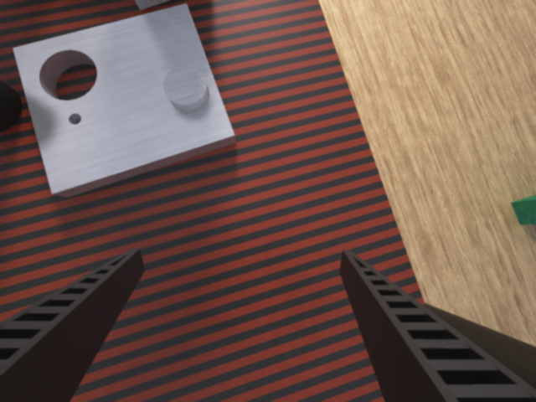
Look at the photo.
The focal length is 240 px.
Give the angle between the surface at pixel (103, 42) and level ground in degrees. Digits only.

0

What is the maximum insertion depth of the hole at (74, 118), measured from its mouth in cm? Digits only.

0.8

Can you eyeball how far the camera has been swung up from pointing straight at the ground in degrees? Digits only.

9

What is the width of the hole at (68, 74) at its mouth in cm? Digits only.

4.2

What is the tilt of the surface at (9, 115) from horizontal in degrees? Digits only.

86

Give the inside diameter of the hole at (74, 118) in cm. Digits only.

0.9

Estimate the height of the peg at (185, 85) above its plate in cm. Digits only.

1.2

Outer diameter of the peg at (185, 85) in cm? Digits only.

3.1

